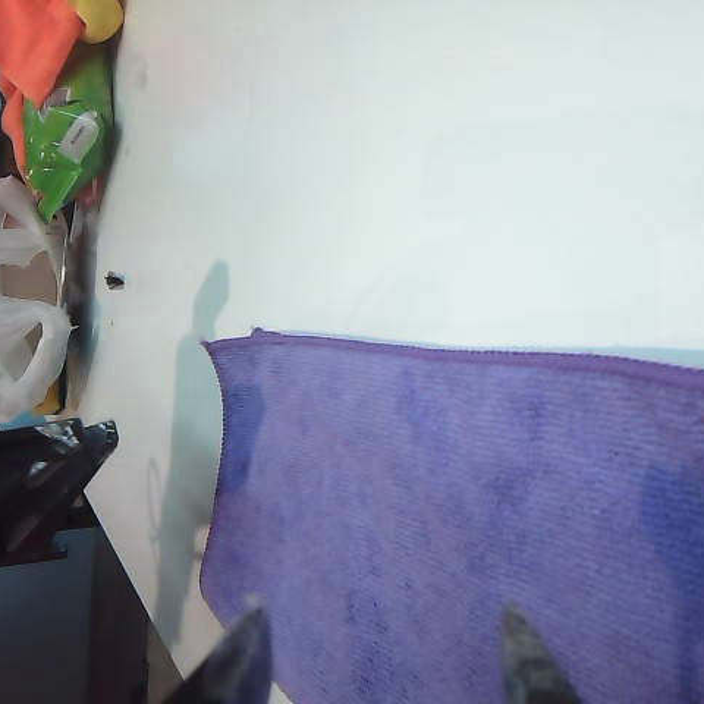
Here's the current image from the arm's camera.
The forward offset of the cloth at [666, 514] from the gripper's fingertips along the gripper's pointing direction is 44 millimeters.
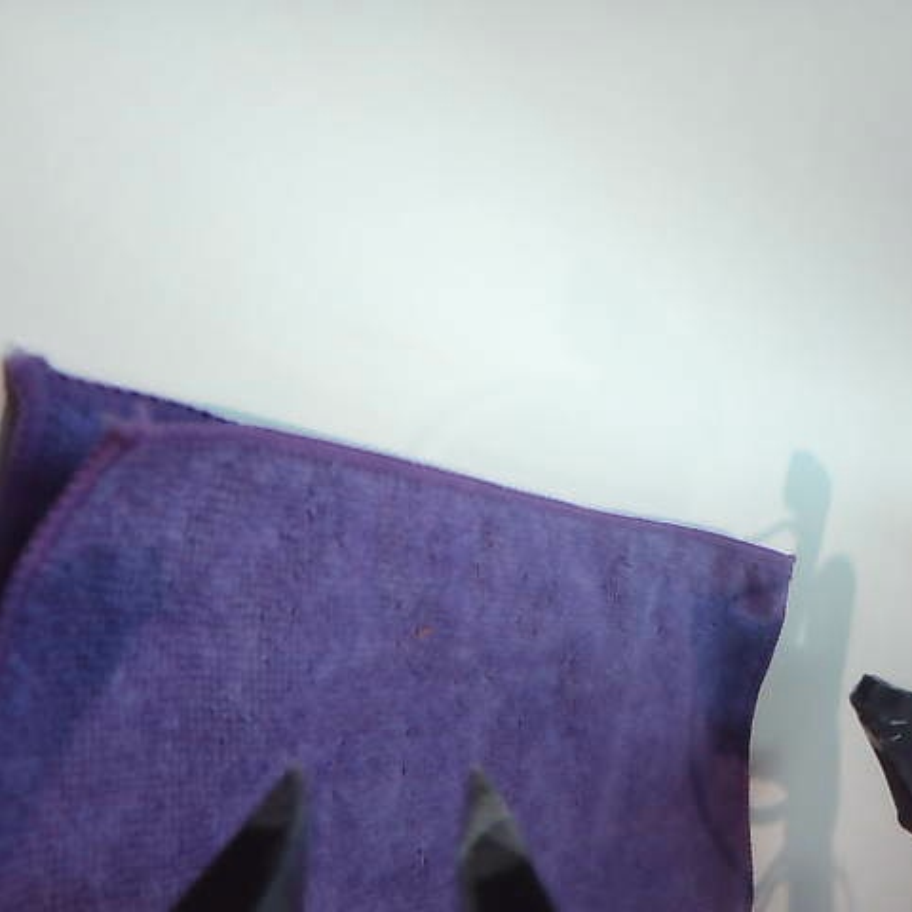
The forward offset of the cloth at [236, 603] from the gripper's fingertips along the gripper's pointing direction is 61 millimeters.
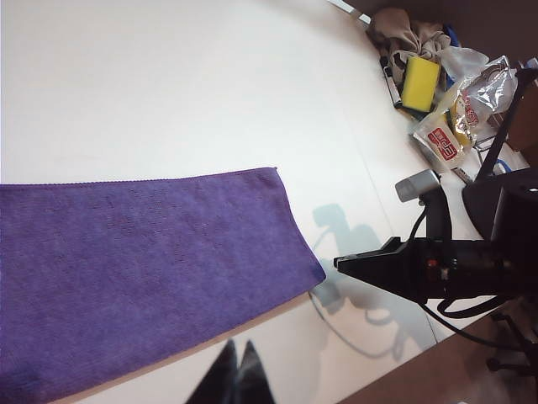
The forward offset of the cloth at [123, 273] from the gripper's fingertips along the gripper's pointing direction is 166 millimeters.
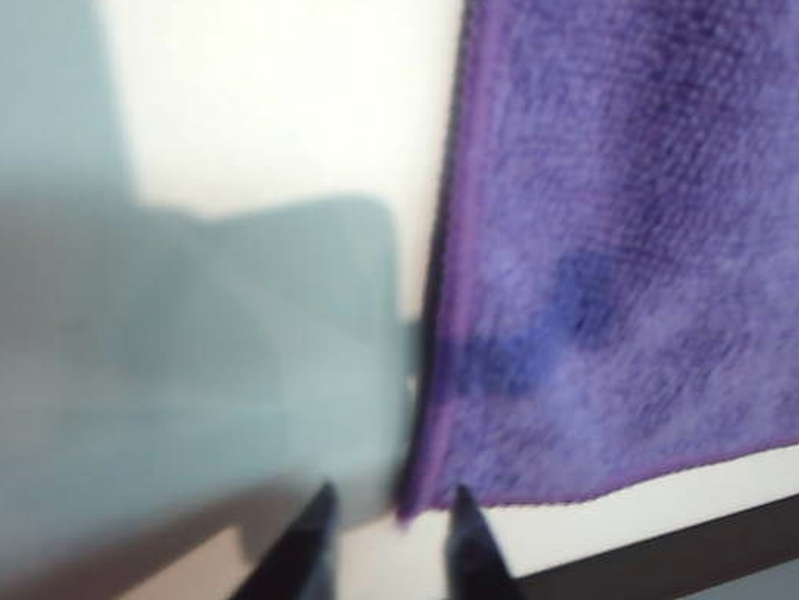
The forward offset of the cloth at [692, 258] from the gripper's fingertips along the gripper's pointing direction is 39 millimeters.
